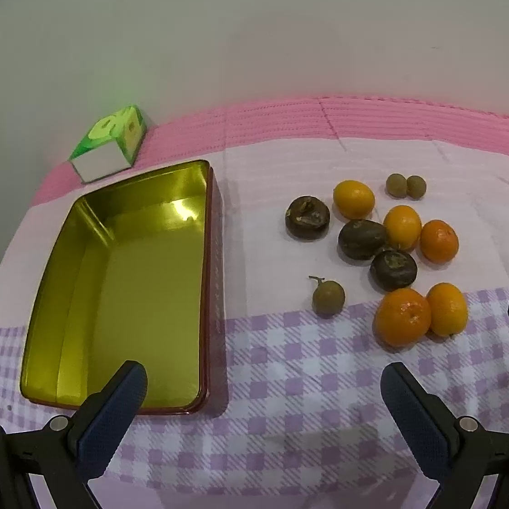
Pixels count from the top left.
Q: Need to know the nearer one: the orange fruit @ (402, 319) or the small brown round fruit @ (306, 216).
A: It's the orange fruit.
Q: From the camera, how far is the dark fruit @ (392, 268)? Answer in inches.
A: Estimated at 7.9 inches.
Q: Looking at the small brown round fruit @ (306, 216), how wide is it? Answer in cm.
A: Something like 4.0 centimetres.
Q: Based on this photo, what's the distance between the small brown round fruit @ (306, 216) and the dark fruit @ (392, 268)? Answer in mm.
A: 87 millimetres or so.
